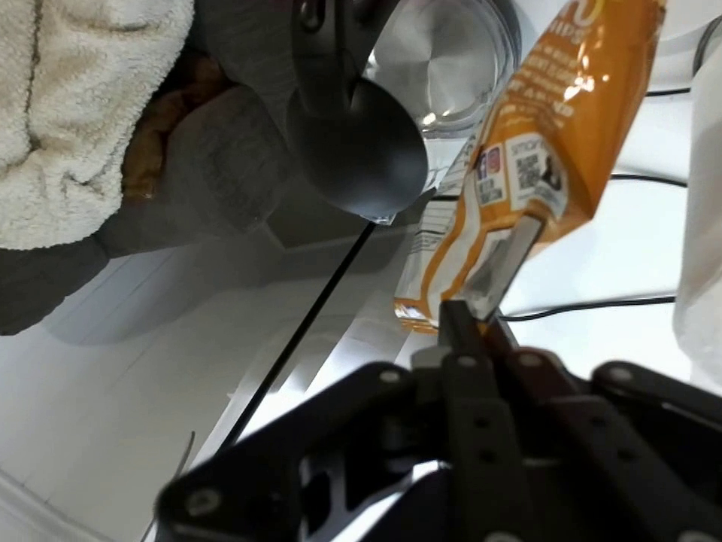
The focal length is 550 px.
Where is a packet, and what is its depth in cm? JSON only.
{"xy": [523, 185], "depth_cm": 15.5}
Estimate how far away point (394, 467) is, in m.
0.12
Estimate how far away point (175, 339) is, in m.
1.86
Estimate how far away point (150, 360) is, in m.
1.79
